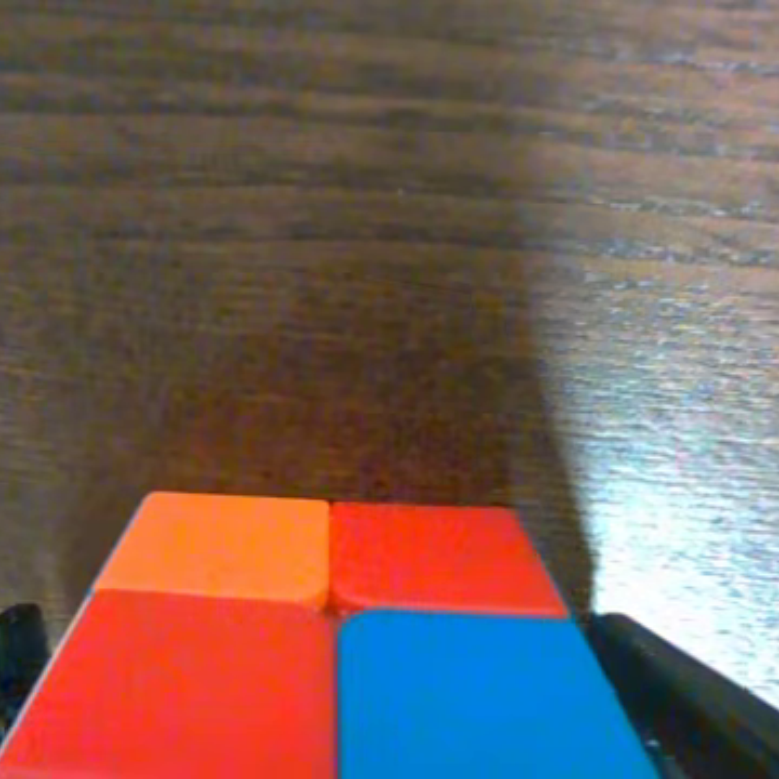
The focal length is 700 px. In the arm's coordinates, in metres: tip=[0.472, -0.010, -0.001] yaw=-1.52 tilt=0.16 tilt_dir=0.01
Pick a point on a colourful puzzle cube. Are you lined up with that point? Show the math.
Colourful puzzle cube: at (329, 648)
Spot straight below the gripper: (321, 620)
Error right in the picture ≈ 0.001 m
Error up in the picture ≈ 0.019 m (as if seen from straight overhead; perspective puts the point's pixel below the landing spot)
Picture right, in the arm's axes = (cos(yaw), sin(yaw)) = (cos(-1.52), sin(-1.52)) = (0.051, -0.999)
Picture up, in the arm's axes = (-sin(yaw), cos(yaw)) = (0.999, 0.051)
Move = error right * picture right + error up * picture up = 0.001 * (0.051, -0.999) + 0.019 * (0.999, 0.051) = (0.019, 0.000) m
Target = tip + move = (0.472, -0.010) + (0.019, 0.000) = (0.491, -0.010) m
Length of the move = sqrt(0.019^2 + 0.000^2) = 0.019 m
Lined up (within 0.02 m)? 0.019 < 0.02, so yes
